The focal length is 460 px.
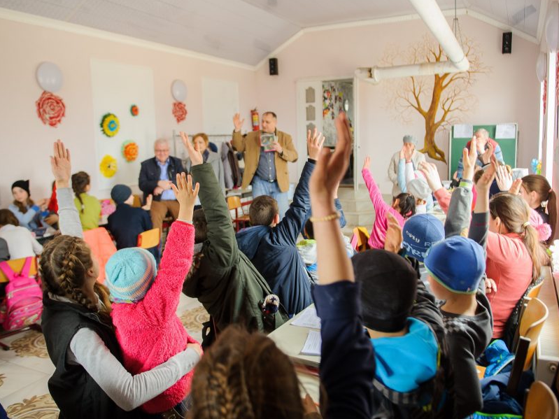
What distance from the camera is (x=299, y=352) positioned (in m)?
1.77

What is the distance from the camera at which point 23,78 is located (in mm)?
5187

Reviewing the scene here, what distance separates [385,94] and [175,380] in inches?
312

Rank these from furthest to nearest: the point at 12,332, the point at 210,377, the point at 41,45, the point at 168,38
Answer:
the point at 168,38 > the point at 41,45 > the point at 12,332 > the point at 210,377

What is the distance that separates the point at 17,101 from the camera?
514 centimetres

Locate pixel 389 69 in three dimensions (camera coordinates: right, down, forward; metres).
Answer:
(1.86, -2.37, 7.75)

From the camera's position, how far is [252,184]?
19.9 feet

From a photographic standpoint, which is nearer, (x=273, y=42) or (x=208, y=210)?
(x=208, y=210)

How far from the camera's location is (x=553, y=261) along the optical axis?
2.31m

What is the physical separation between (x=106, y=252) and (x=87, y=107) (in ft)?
10.1

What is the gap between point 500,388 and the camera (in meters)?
1.65

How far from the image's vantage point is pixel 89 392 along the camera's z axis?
1427mm

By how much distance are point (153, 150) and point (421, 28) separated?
513 cm

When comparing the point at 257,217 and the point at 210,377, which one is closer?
the point at 210,377

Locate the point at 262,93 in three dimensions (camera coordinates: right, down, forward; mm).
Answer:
(-366, -2430, 9568)

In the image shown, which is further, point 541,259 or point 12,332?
point 12,332

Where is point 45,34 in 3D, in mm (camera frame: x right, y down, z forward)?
(-2782, -2082, 5424)

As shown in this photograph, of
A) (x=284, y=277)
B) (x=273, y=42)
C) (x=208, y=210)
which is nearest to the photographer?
(x=208, y=210)

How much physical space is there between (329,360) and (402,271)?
0.32 m

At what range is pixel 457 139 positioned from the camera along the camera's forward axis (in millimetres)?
7954

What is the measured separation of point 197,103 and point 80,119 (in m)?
2.43

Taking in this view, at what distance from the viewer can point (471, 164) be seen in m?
2.04

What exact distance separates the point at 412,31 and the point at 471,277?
7777mm
